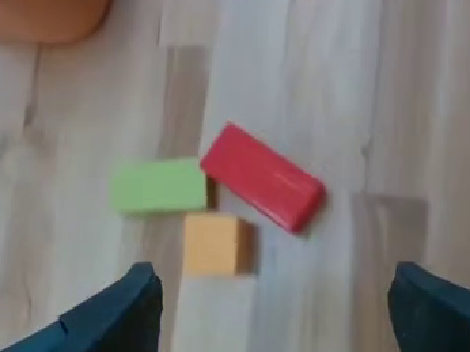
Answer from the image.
As a shutter curtain closes across the frame starting from the left, which is hidden last, the red bar at 264,178 or the green block at 158,186?
A. the red bar
B. the green block
A. the red bar
If a card slides sideways across the lens and the green block at 158,186 is still visible after the red bar at 264,178 is hidden, which side did the card come from, left or right?
A. left
B. right
B. right
After mirroring the image top-to-bottom, which would appear higher, the orange cube at 213,246 or the green block at 158,186?
A. the orange cube
B. the green block
A. the orange cube
